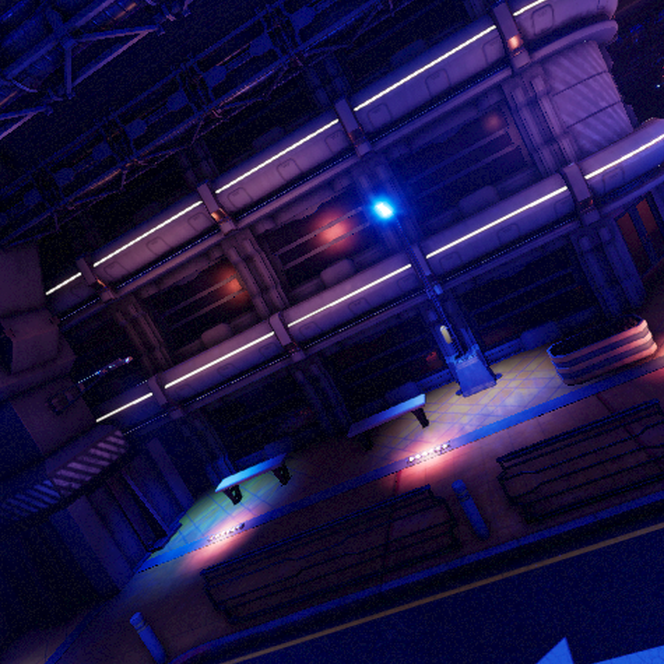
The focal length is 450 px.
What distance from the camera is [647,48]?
2065 centimetres

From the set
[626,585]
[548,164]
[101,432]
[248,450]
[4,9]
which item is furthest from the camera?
[248,450]

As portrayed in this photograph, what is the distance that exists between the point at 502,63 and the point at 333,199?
6.28m

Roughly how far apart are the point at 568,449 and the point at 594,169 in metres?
7.75

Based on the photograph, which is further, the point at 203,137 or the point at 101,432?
the point at 101,432

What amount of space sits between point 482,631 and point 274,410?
1141 cm

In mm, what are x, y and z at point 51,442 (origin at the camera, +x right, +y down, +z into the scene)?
(-8290, 3225, 14421)

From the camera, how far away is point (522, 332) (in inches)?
554

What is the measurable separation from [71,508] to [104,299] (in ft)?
21.3

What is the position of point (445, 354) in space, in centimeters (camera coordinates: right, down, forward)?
(379, 71, 1459)

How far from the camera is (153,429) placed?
1815 centimetres

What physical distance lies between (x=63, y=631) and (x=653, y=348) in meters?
16.6

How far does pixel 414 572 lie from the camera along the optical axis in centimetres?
787

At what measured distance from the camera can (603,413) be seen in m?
8.97

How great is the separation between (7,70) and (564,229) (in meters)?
12.8

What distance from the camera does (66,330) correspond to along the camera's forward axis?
1780cm

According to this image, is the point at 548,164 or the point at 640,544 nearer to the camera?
the point at 640,544

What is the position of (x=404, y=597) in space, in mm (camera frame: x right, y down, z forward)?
(1261, 4427, 7749)

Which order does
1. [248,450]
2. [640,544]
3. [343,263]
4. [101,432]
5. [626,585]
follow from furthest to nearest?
[248,450] > [101,432] > [343,263] > [640,544] > [626,585]

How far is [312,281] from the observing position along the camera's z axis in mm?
15085

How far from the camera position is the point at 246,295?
630 inches

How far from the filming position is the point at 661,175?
12.0m
